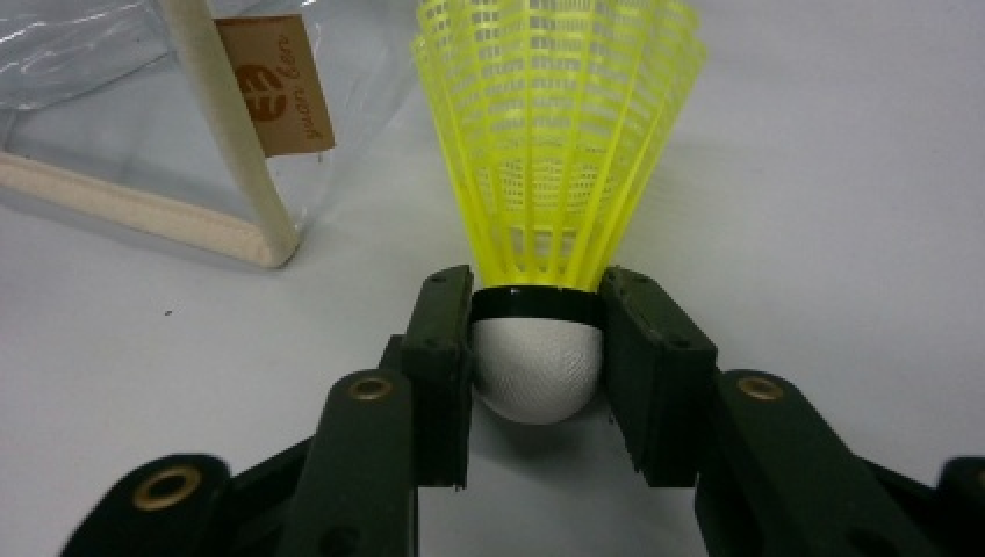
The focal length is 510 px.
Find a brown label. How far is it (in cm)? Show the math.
Location: (272, 87)
Edge pixels: (242, 93), (316, 72)
Size in the image = √((316 − 242)² + (93 − 72)²) = 77 px
Actual size ≈ 1.7 cm
Distance from the camera = focal length × actual size / size in the image = 510 × 1.7 / 77 = 11.3 cm
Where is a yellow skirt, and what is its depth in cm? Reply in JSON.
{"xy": [558, 140], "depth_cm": 7.9}
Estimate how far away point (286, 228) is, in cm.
13.0
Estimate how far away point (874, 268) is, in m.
0.112
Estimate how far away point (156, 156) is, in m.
0.164
